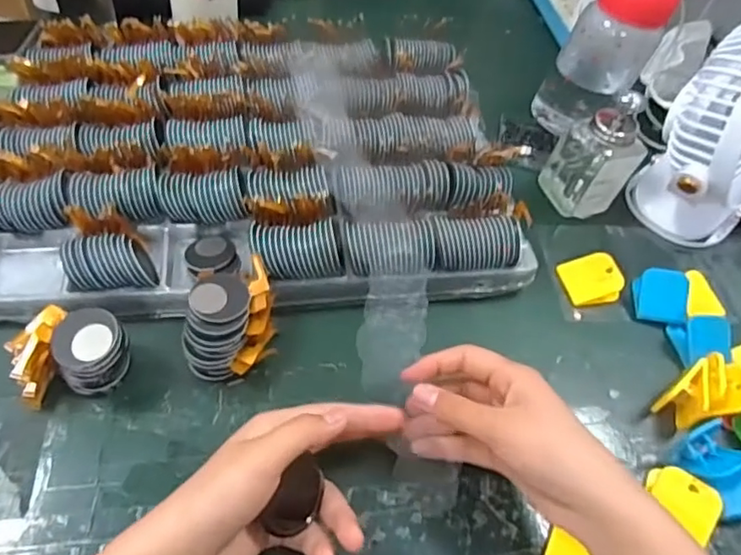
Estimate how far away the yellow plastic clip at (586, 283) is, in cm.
47.1
